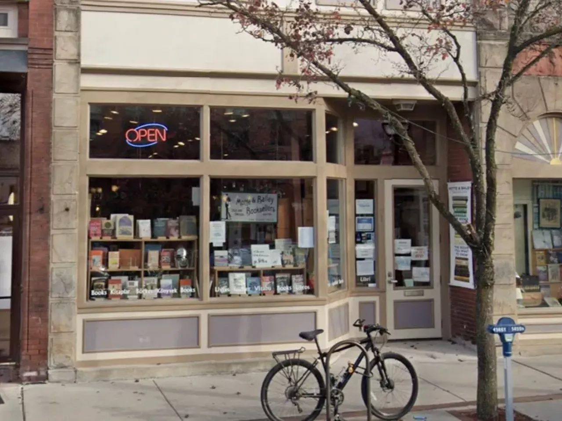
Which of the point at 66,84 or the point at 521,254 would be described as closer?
the point at 66,84

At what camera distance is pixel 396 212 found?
9577 mm

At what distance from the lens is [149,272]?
8196 millimetres

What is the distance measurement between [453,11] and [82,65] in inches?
198

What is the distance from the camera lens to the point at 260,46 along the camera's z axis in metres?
8.23

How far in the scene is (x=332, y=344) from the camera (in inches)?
336

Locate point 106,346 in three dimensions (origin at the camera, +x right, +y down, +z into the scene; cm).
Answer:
(-226, 176, 772)

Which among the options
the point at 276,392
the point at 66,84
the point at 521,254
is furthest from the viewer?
the point at 521,254

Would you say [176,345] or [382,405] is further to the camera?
[176,345]

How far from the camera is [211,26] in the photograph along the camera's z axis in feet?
26.6

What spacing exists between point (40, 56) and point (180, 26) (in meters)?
1.84

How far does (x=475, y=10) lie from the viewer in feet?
25.7

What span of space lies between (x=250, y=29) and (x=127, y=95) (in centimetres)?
191

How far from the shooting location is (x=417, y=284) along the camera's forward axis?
375 inches

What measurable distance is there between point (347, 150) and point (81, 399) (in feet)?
17.0

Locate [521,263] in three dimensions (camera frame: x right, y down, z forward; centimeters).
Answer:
(376, 83, 934)

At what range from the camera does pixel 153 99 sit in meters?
8.03

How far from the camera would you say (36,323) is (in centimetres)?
745

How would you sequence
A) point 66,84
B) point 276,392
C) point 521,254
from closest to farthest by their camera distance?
1. point 276,392
2. point 66,84
3. point 521,254

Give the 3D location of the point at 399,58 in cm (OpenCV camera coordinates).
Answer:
(174, -223, 873)

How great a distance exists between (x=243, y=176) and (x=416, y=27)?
3.33 metres

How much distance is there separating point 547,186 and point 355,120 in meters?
3.20

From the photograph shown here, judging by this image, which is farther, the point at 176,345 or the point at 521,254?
the point at 521,254
